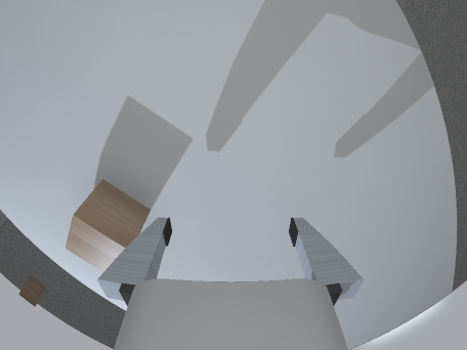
For a straight-on approach to the cube at (104, 225), shift the end effector 9.6 cm left and 0.0 cm down.
The Euclidean distance from the gripper fingertips to the point at (401, 77) is 17.6 cm.
Lining up the fingers on the point at (257, 197) means moving them 2.3 cm right and 0.2 cm up.
For the fingertips to be even with the point at (208, 271), the arm must advance 4.2 cm.
The side offset from the fingertips to the point at (208, 271) works out to 2.5 cm left.
Moving straight along its axis, the tool tip reaches the level of the point at (257, 197) after 3.5 cm.
